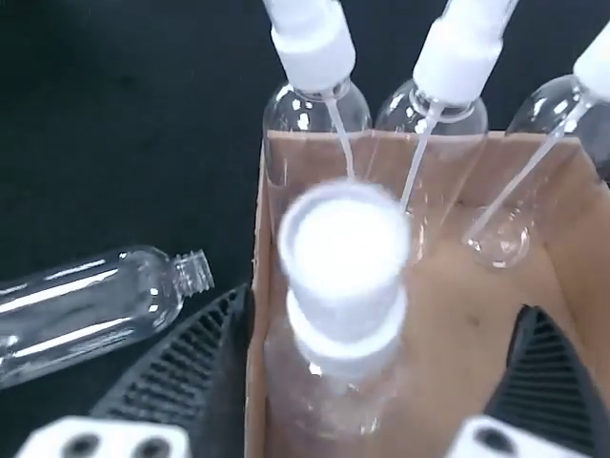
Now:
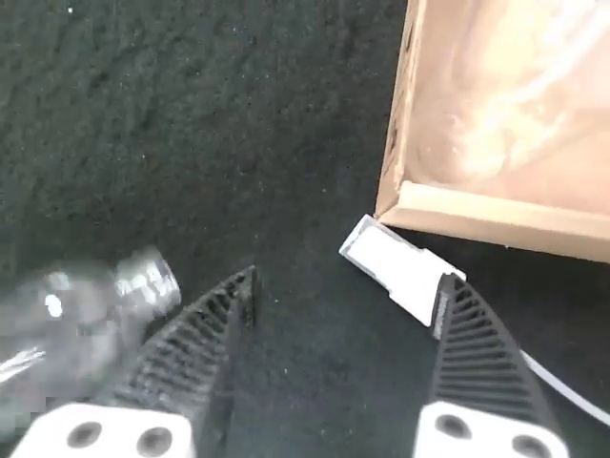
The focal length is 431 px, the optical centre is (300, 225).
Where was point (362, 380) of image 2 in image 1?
out of view
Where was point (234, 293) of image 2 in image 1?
on the gripper
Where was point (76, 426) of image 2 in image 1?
on the gripper
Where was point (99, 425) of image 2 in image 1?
on the gripper
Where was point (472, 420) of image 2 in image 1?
on the gripper
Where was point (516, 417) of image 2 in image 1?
on the gripper
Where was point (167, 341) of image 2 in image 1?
on the gripper
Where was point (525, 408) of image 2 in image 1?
on the gripper
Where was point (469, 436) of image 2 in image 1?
on the gripper
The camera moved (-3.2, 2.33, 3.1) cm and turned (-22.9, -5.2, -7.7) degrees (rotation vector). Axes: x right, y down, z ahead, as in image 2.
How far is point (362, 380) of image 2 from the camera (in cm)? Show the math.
Match in image 1: out of view, so can't triangulate
Estimated depth ≈ 16.2 cm
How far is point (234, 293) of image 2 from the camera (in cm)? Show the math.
Match in image 1: it moves with the camera, so can't triangulate
Estimated depth ≈ 11.8 cm
